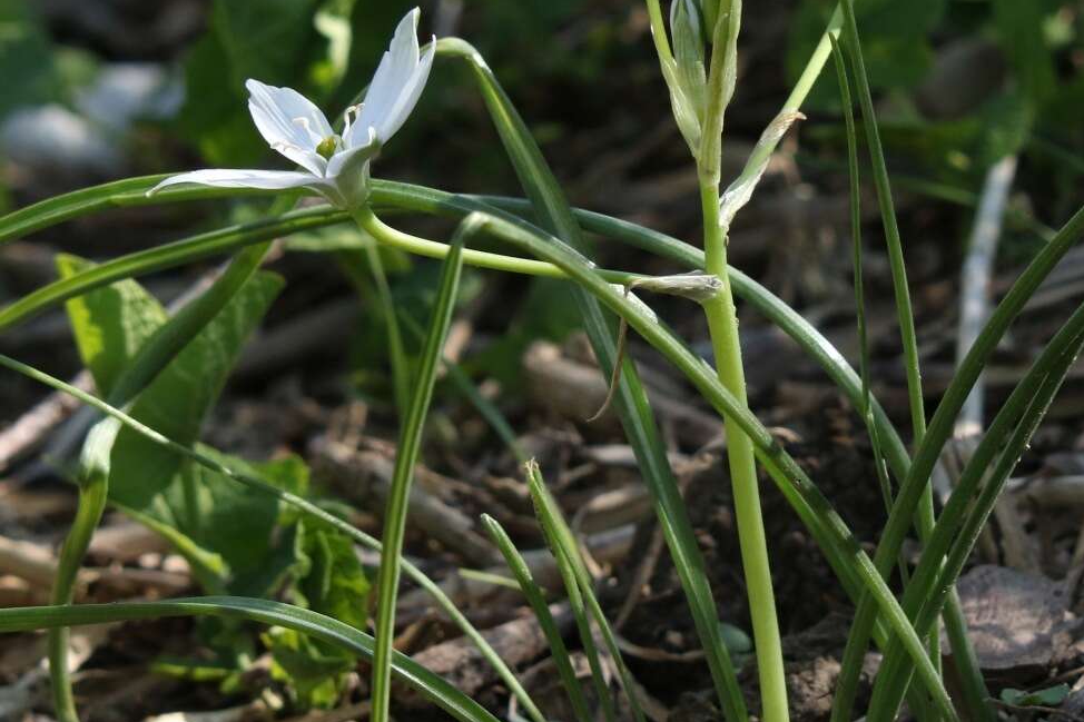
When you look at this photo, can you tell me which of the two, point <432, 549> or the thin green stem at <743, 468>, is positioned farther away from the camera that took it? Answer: Point <432, 549>
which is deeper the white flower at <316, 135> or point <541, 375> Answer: Point <541, 375>
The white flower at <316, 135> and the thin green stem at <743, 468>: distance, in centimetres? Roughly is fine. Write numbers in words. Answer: Eight centimetres
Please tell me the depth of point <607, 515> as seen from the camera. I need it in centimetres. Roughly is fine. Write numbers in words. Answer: Fifty-four centimetres
